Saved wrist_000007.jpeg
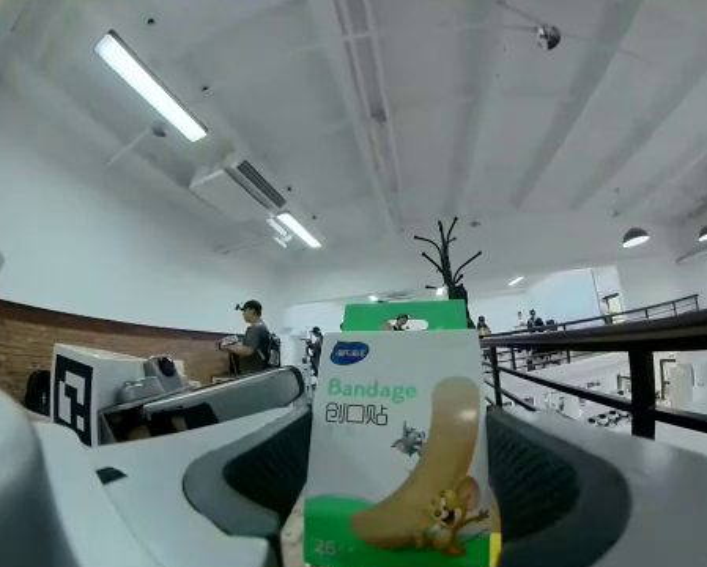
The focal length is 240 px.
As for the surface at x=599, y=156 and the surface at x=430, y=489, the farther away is the surface at x=599, y=156.
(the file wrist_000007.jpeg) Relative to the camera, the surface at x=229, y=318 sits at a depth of 452 centimetres.
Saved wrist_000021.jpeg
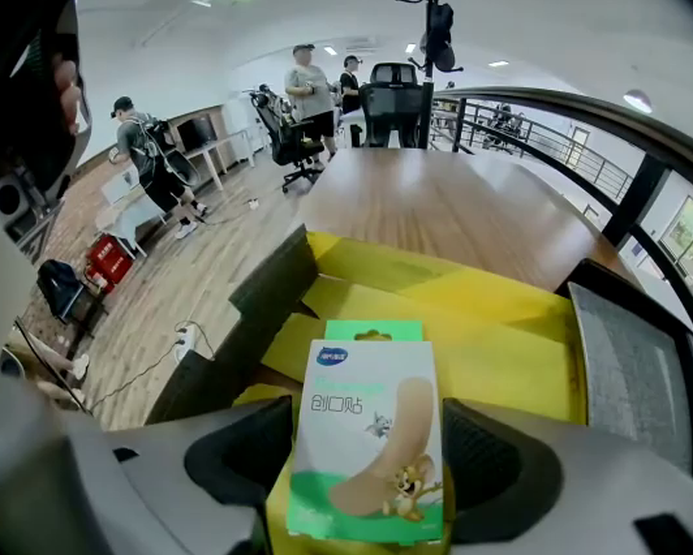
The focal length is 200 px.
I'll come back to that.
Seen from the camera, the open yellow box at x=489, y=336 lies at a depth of 12 centimetres.
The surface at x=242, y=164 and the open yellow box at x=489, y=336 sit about 491 centimetres from each other.
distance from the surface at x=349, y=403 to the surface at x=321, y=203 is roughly 28 centimetres
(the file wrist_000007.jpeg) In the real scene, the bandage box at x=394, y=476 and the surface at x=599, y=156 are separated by 556 centimetres, point to point.
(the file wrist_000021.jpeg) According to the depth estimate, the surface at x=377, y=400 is 8 centimetres from the camera.
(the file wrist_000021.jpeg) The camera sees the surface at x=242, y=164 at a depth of 373 centimetres.
